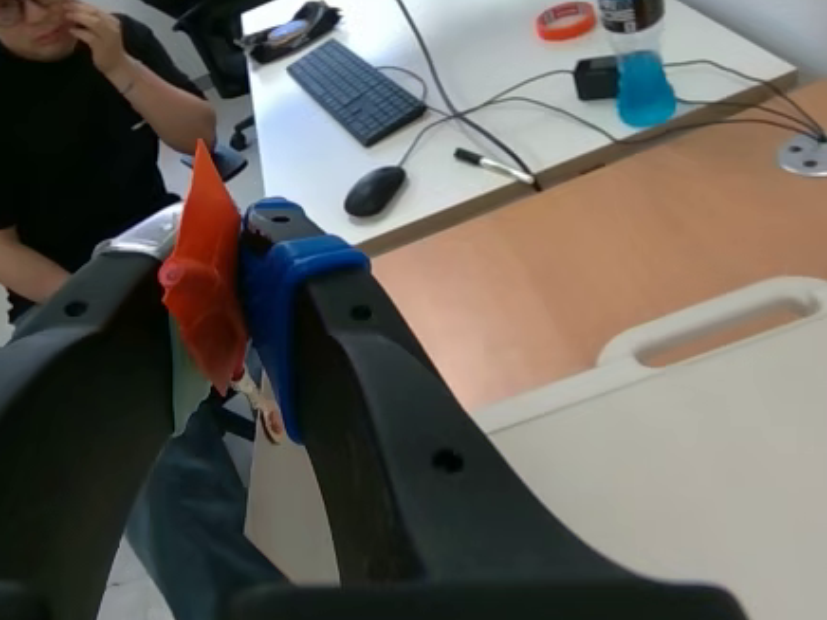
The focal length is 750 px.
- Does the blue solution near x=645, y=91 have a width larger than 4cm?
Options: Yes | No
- Yes
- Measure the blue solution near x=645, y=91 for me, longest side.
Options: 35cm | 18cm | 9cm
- 9cm
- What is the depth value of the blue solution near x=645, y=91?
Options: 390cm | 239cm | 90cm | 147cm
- 90cm
